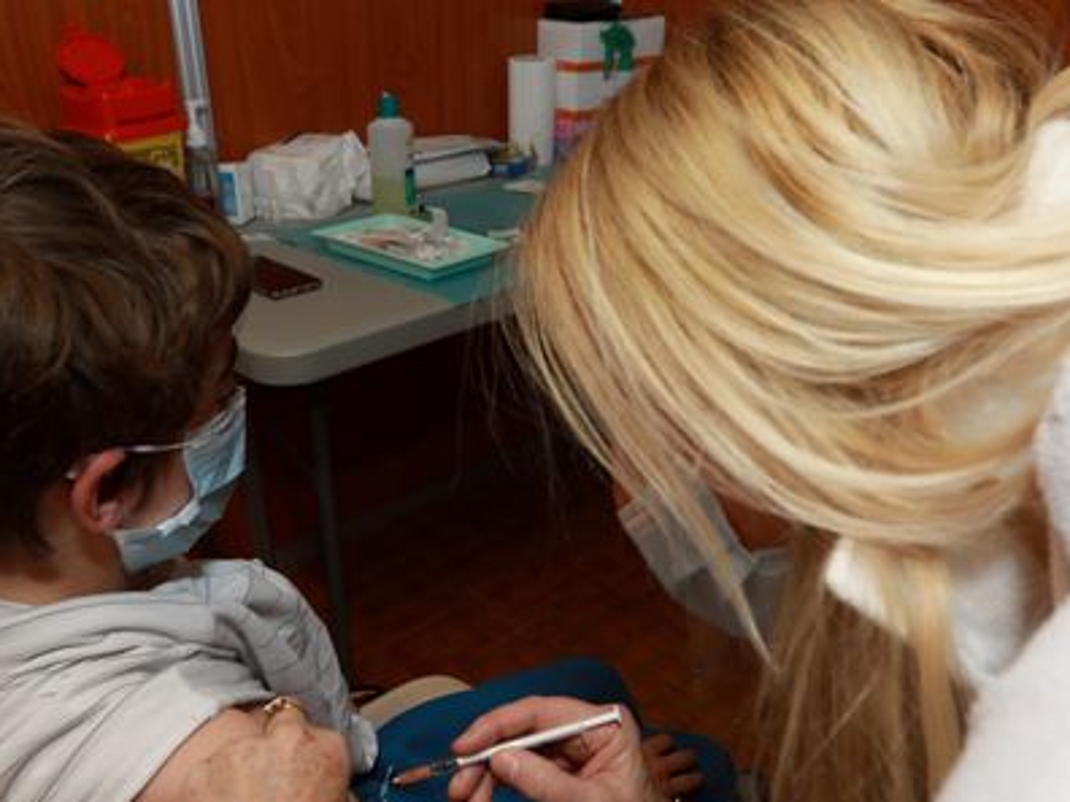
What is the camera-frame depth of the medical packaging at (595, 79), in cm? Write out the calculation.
Edge pixels: (560, 17), (560, 157)
True span across the line of sight ≈ 28.6 cm
Span in pixels = 157 - 17 = 140 px
Focal length ≈ 1030 px
Depth = focal length · true span / span in pixels = 1030 · 28.6 / 140 = 210.4 cm
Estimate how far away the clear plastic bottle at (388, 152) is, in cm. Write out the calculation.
Edge pixels: (389, 91), (392, 213)
True span across the line of sight ≈ 22.0 cm
Span in pixels = √((392 - 389)² + (213 - 91)²) = 122 px
Depth = focal length · true span / span in pixels = 1030 · 22.0 / 122 = 185.7 cm
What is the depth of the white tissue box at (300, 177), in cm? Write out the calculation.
Edge pixels: (248, 177), (368, 177)
True span across the line of sight ≈ 21.7 cm
Span in pixels = 368 - 248 = 120 px
Depth = focal length · true span / span in pixels = 1030 · 21.7 / 120 = 186.3 cm
